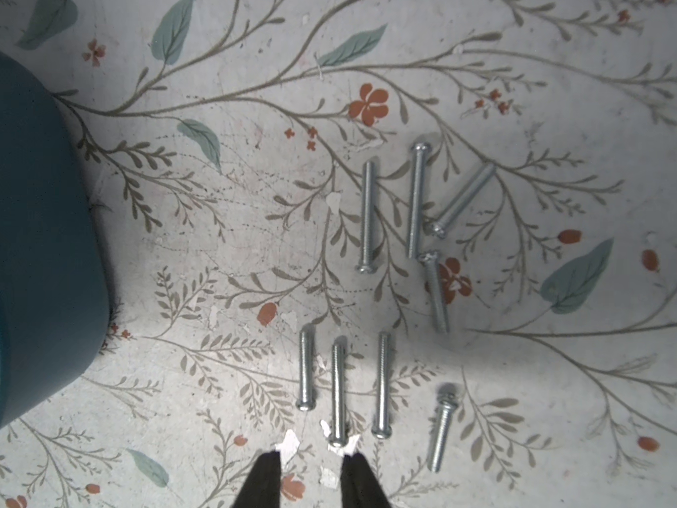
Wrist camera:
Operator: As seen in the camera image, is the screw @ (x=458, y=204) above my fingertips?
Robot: Yes.
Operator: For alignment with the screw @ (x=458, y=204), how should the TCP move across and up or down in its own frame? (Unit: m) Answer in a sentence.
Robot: The in-plane displacement from the gripper axis to the screw @ (x=458, y=204) amounts to 0.056 m to the right and 0.054 m up.
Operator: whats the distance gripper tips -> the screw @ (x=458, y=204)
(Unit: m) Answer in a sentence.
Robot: The screw @ (x=458, y=204) lies roughly 0.105 m from the fingertips.
